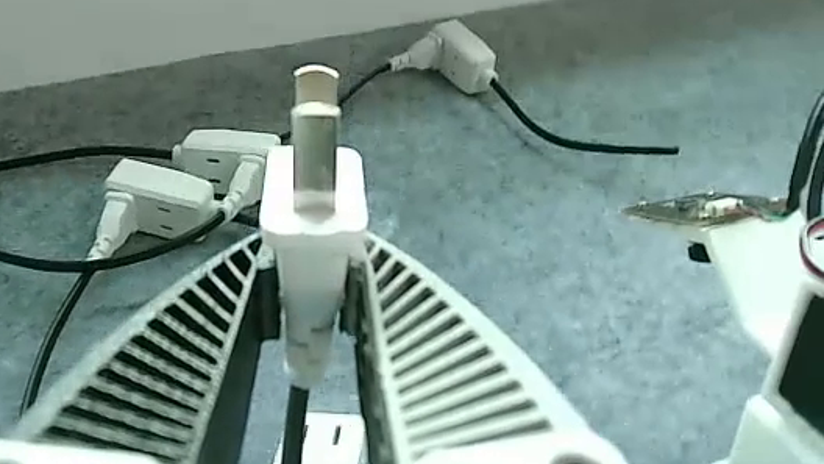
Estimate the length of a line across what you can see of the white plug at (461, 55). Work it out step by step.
Real size ≈ 5.6 cm
Endpoints: (415, 42), (494, 66)
Apparent size = sqrt((494 - 415)^2 + (66 - 42)^2) = 83 px
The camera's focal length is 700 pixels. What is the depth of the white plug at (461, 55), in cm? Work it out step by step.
Distance = focal length * real size / apparent size = 700 * 5.6 / 83 = 47.2 cm
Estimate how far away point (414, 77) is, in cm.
49.2
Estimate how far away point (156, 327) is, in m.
0.10
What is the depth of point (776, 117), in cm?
45.8
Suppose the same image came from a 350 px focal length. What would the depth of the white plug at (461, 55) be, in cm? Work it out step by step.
Distance = focal length * real size / apparent size = 350 * 5.6 / 83 = 23.6 cm
